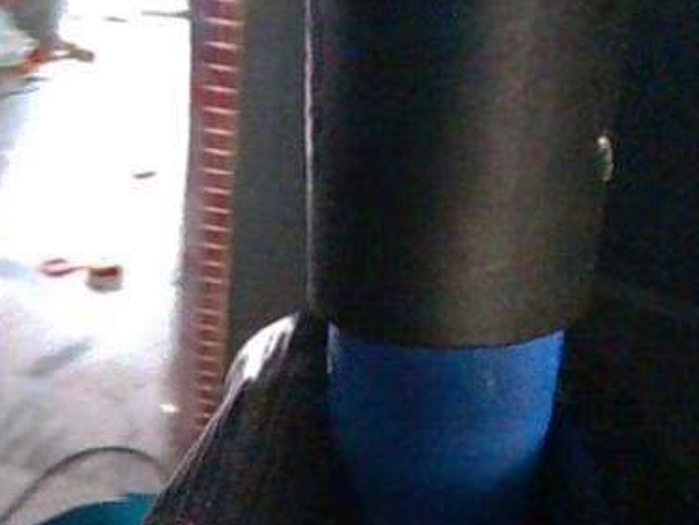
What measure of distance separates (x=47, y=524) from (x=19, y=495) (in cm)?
39.8

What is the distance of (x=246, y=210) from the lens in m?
0.713

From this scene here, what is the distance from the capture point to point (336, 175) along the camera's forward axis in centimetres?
5.9

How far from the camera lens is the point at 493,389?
0.060 metres

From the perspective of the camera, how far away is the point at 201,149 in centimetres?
70.2

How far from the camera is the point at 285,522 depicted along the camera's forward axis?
0.056 meters

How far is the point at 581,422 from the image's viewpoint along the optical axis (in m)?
0.066

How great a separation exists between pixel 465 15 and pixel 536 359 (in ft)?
0.087

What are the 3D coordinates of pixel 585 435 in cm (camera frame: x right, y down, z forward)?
(2.0, 1.5, 6.5)

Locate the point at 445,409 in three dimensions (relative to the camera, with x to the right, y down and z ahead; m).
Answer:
(0.008, 0.012, 0.060)

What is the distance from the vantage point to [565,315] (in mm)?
62

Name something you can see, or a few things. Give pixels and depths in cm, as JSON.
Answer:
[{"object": "blue handle", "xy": [443, 464], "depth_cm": 6.2}]

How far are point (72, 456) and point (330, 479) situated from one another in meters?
1.267

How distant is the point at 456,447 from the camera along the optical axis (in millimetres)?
61
